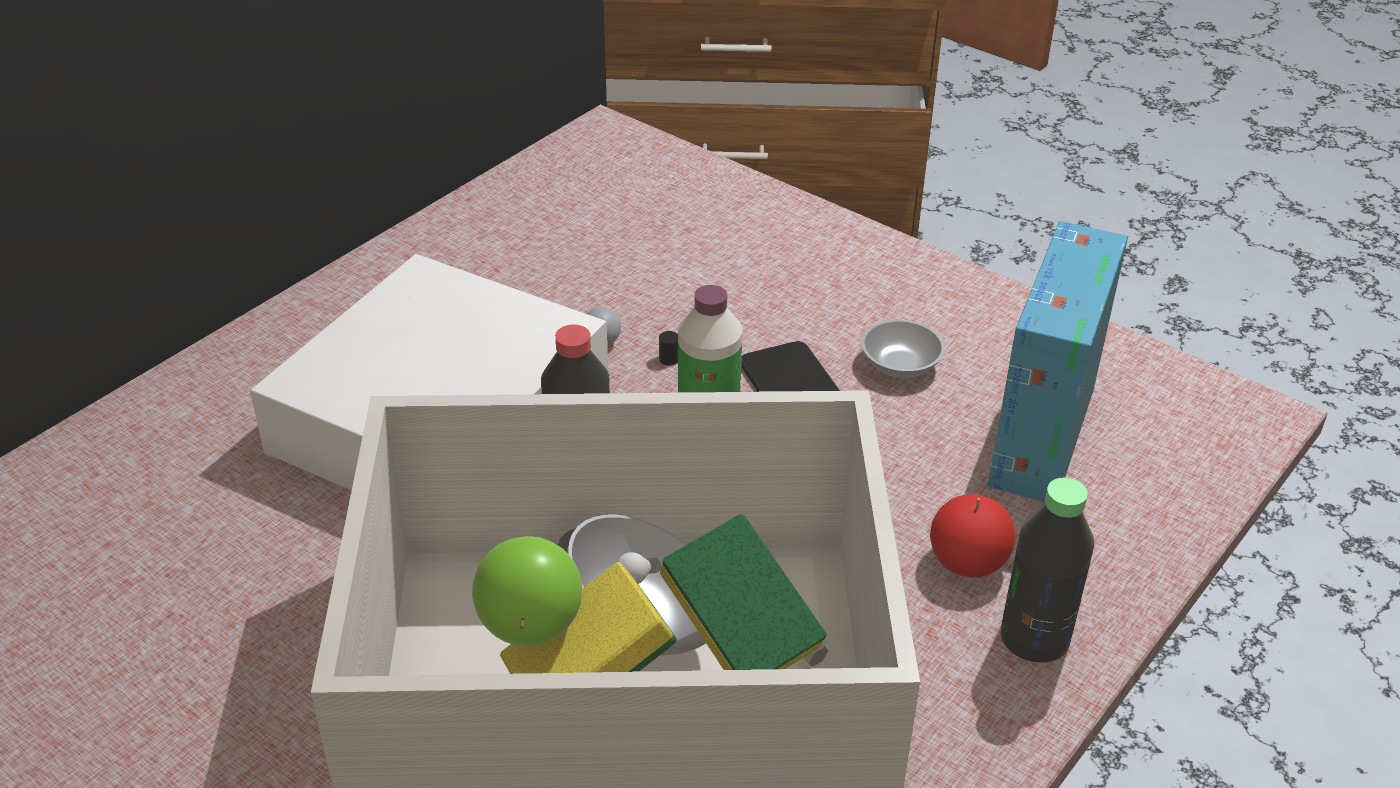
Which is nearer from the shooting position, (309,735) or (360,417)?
(309,735)

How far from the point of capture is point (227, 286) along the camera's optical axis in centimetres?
157.5

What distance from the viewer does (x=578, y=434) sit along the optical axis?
1265 millimetres

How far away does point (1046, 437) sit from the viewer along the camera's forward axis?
53.61 inches

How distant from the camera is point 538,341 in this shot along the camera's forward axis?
4.774ft

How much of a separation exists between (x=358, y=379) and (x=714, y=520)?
35.2cm

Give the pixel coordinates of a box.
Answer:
[1056,359]

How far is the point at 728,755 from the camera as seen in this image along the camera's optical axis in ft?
3.530

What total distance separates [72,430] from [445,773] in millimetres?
613

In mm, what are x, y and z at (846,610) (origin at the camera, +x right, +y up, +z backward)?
(122, -181, -1302)

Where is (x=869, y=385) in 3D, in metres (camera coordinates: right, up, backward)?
(0.166, 0.008, -1.532)

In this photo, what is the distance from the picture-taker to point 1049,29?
3397mm

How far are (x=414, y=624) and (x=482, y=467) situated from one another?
0.141 m

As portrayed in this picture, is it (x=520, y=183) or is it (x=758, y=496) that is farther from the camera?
(x=520, y=183)

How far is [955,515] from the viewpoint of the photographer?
51.42 inches

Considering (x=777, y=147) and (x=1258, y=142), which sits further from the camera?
(x=1258, y=142)

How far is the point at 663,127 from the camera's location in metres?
2.695

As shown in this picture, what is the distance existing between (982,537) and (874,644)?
187 mm
